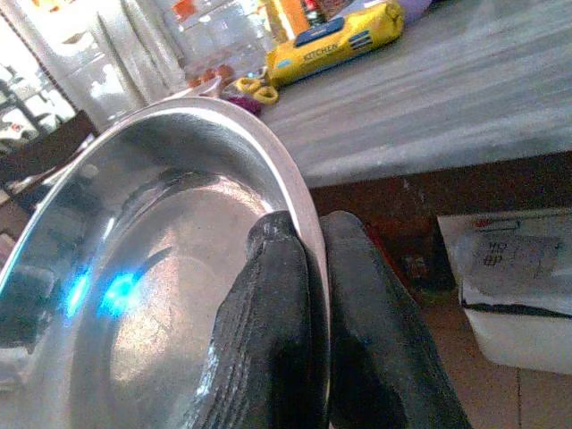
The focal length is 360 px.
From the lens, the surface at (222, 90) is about 32.5 in away.
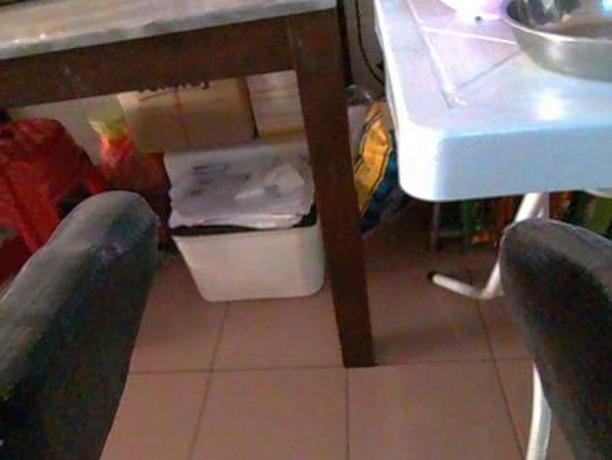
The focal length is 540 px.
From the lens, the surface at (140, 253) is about 3.5 in away.
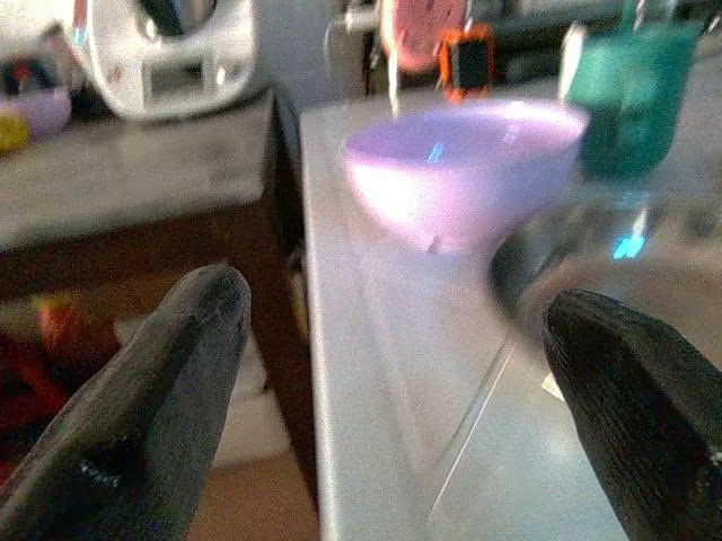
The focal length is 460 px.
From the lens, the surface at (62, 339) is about 41.0 in away.
